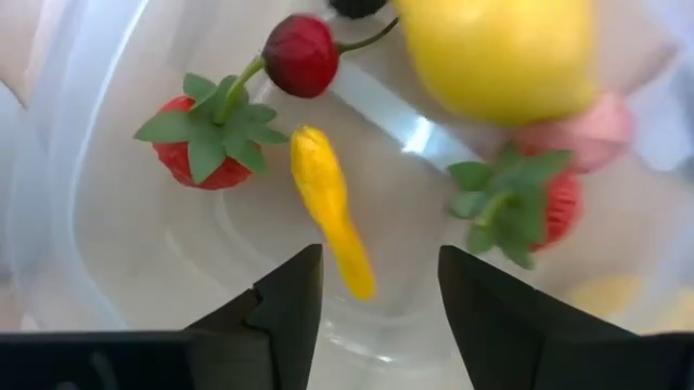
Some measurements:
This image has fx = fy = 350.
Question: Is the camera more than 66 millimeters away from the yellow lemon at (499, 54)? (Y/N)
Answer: Y

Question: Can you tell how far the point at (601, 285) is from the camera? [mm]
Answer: That's 146 millimeters.

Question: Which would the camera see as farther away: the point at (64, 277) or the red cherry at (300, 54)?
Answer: The point at (64, 277) lies farther out.

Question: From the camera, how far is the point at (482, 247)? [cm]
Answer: Maybe 10.9 centimeters.

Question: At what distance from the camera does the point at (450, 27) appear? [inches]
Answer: Close to 3.4 inches.

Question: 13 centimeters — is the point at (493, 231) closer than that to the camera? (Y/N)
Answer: Y

